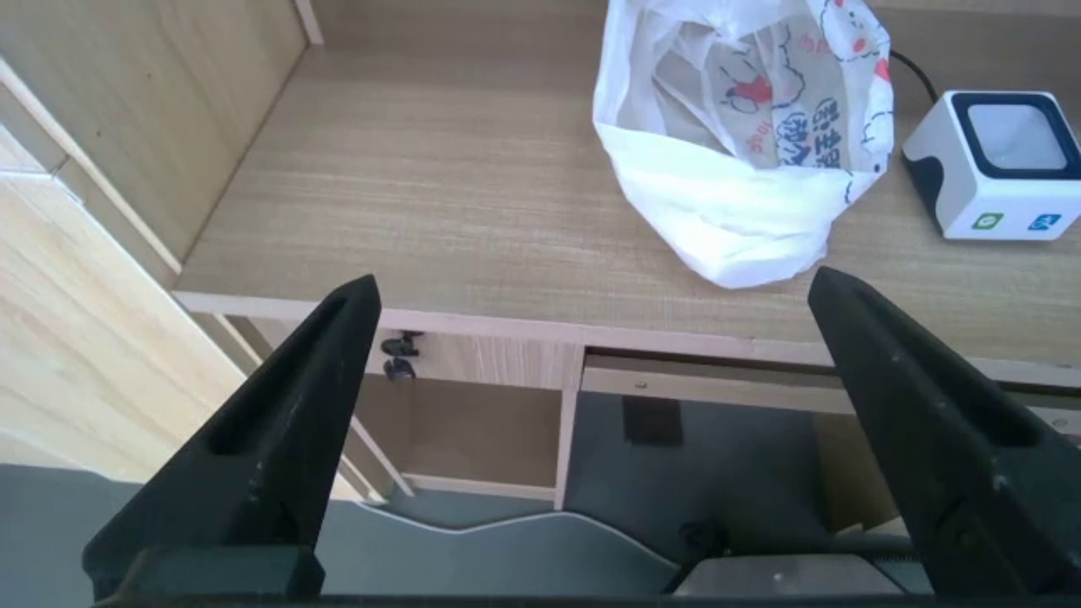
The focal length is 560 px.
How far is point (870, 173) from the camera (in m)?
0.384
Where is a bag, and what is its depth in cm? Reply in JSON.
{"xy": [745, 92], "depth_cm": 55.0}
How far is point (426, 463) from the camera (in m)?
0.947
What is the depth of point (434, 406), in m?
0.994
